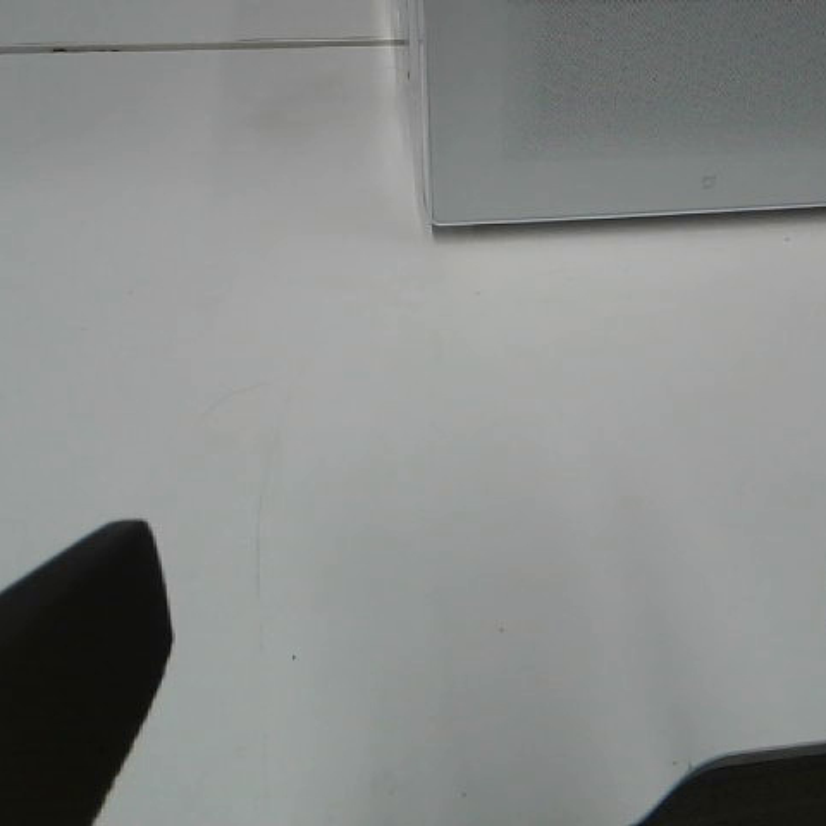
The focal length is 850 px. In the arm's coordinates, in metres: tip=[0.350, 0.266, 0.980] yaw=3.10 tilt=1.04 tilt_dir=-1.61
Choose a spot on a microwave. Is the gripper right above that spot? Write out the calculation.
Microwave: at (560, 110)
Going straight down, the gripper lands: below the image
Gap right in the image ≈ 0.036 m
Gap up in the image ≈ 0.373 m
Image right, in the arm's axes = (cos(yaw), sin(yaw)) = (cos(3.10), sin(3.10)) = (-0.999, 0.042)
Image up, in the arm's axes = (-sin(yaw), cos(yaw)) = (-0.042, -0.999)
Move = gap right * image right + gap up * image up = 0.036 * (-0.999, 0.042) + 0.373 * (-0.042, -0.999) = (-0.052, -0.371) m
Target = tip + move = (0.350, 0.266) + (-0.052, -0.371) = (0.298, -0.105) m
Distance to move = sqrt((-0.052)^2 + (-0.371)^2) = 0.375 m
Lined up (within 0.02 m)? 0.375 >= 0.02, so no
